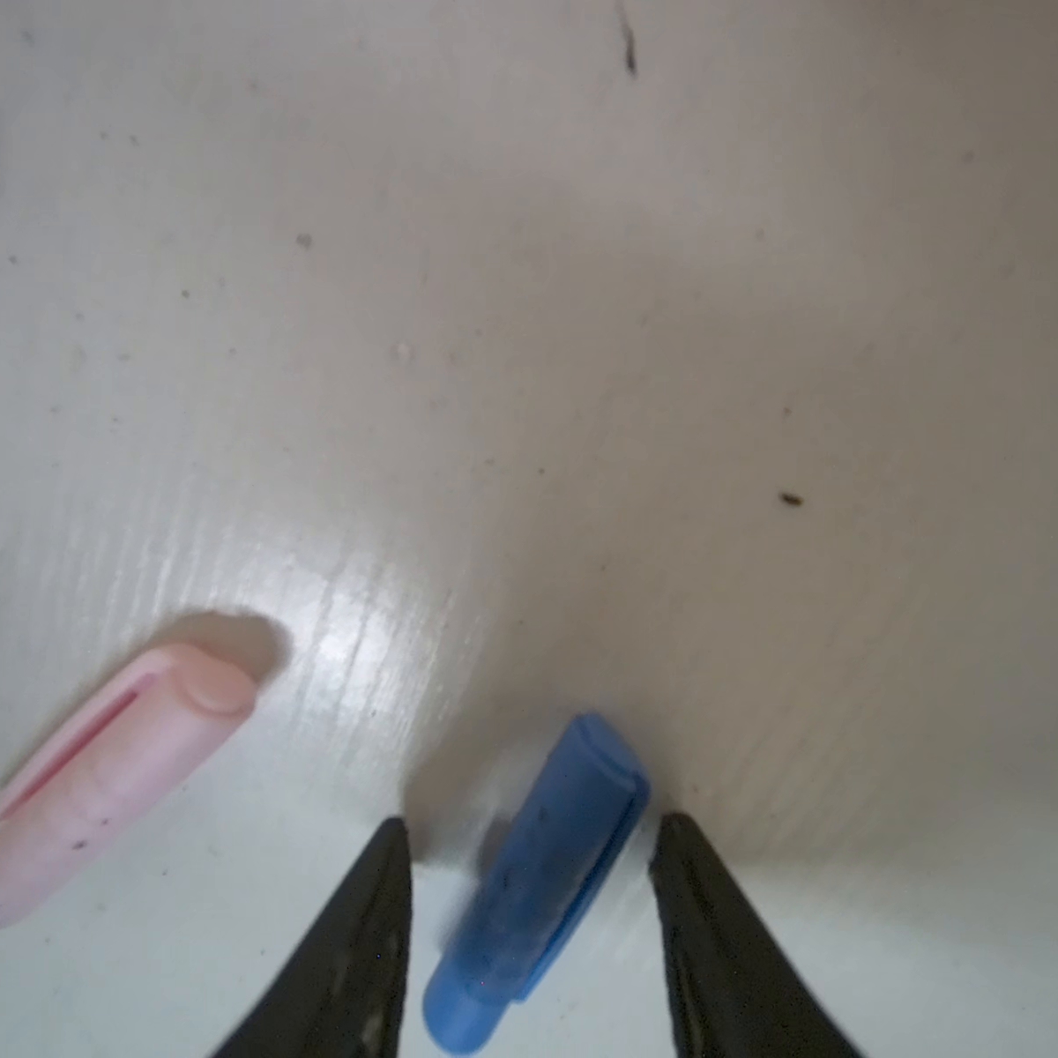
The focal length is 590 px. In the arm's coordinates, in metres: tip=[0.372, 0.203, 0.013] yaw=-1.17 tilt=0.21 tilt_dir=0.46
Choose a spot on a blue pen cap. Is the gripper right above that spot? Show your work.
Blue pen cap: at (587, 799)
Going straight down, the gripper lands at: (528, 852)
Error right in the image ≈ 0.008 m
Error up in the image ≈ 0.015 m
Image right, in the arm's axes = (cos(yaw), sin(yaw)) = (cos(-1.17), sin(-1.17)) = (0.390, -0.921)
Image up, in the arm's axes = (-sin(yaw), cos(yaw)) = (0.921, 0.390)
Move = error right × image right + error up × image up = 0.008 × (0.390, -0.921) + 0.015 × (0.921, 0.390) = (0.017, -0.002) m
Goal = tip + move = (0.372, 0.203) + (0.017, -0.002) = (0.389, 0.201) m
Length of the move = √(0.017² + (-0.002)²) = 0.017 m
Lined up (within 0.02 m)? 0.017 < 0.02, so yes
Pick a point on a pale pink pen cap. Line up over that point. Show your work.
Pale pink pen cap: at (146, 729)
Going straight down, the gripper lands at: (528, 852)
Error right in the image ≈ -0.054 m
Error up in the image ≈ 0.024 m
Image right, in the arm's axes = (cos(yaw), sin(yaw)) = (cos(-1.17), sin(-1.17)) = (0.390, -0.921)
Image up, in the arm's axes = (-sin(yaw), cos(yaw)) = (0.921, 0.390)
Move = error right × image right + error up × image up = -0.054 × (0.390, -0.921) + 0.024 × (0.921, 0.390) = (0.001, 0.059) m
Goal = tip + move = (0.372, 0.203) + (0.001, 0.059) = (0.373, 0.262) m
Length of the move = √(0.001² + 0.059²) = 0.059 m
Already lined up (within 0.02 m)? 0.059 ≥ 0.02, so no
